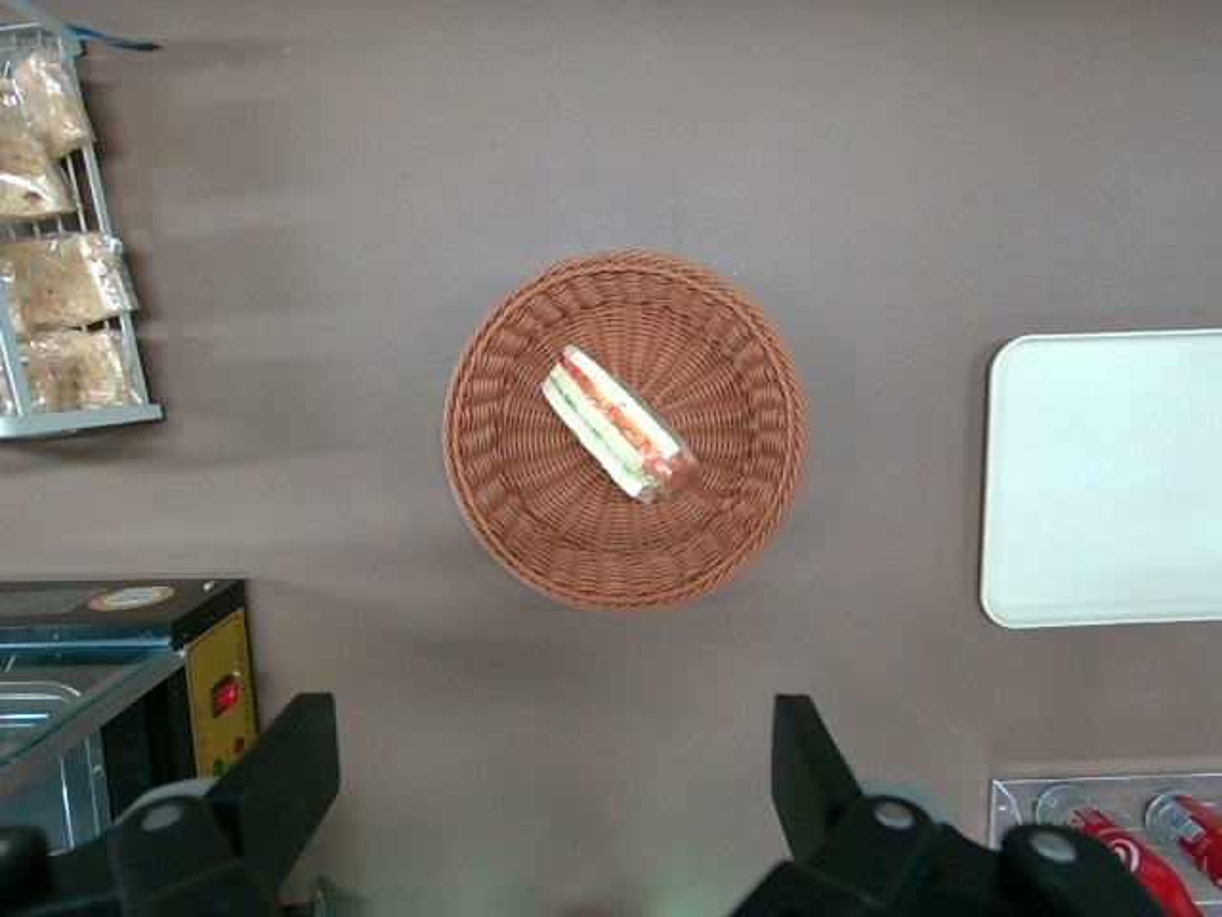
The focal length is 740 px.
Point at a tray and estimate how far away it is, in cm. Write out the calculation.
Position in the image: (1108, 478)
Edge pixels: (1100, 333), (1100, 623)
Apparent size = 623 - 333 = 290 px
Physical size ≈ 25.9 cm
Distance from the camera = focal length × physical size / apparent size = 740 × 25.9 / 290 = 66.1 cm
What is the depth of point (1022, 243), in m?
0.617
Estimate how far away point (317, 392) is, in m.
0.627
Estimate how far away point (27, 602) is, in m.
0.586
